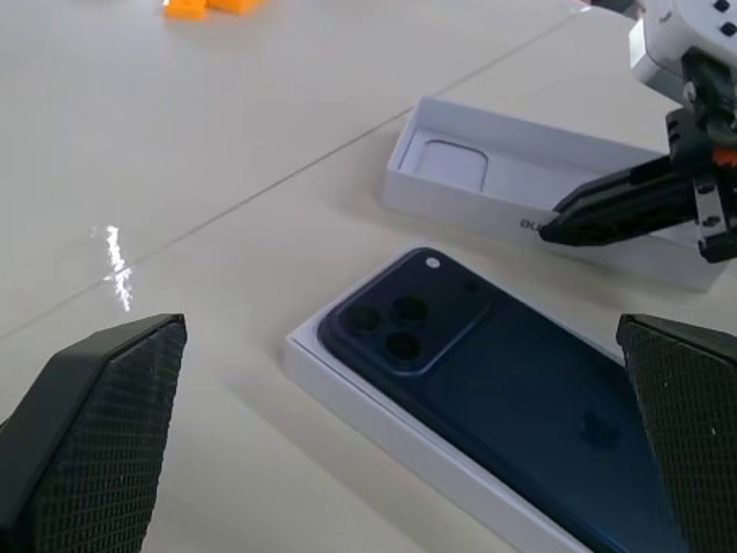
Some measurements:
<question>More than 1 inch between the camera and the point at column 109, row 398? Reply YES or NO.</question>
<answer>YES</answer>
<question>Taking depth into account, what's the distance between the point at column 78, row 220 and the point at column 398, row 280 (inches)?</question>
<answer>6.1 inches</answer>
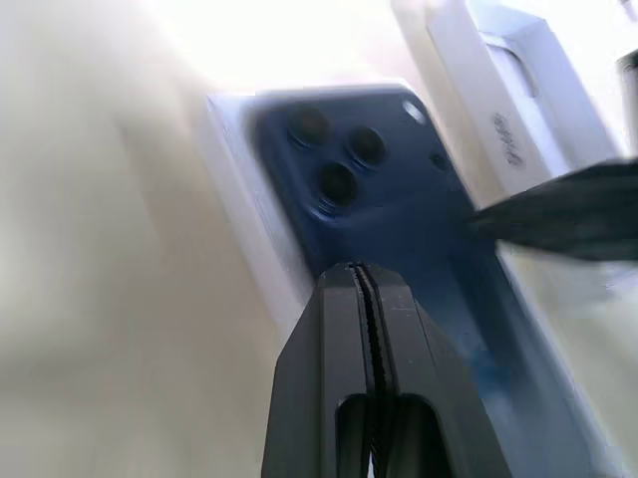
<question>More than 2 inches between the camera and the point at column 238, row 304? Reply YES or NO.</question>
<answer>YES</answer>
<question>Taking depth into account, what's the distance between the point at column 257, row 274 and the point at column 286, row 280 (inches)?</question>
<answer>0.6 inches</answer>
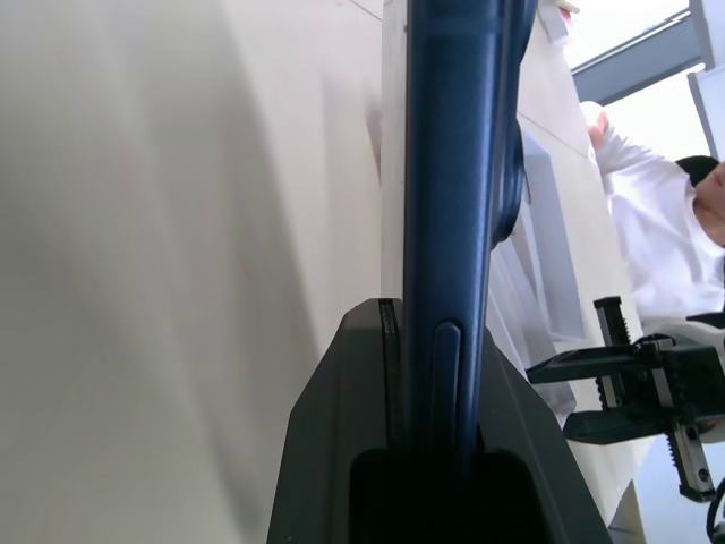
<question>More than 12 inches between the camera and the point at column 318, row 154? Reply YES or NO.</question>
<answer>NO</answer>
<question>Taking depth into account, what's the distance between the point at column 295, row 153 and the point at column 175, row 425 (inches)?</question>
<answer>4.7 inches</answer>
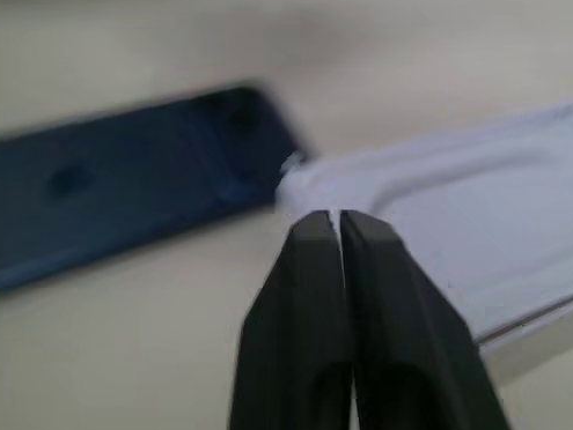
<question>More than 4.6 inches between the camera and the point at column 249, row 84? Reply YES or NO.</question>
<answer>YES</answer>
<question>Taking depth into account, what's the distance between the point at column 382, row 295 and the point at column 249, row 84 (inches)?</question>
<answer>8.2 inches</answer>
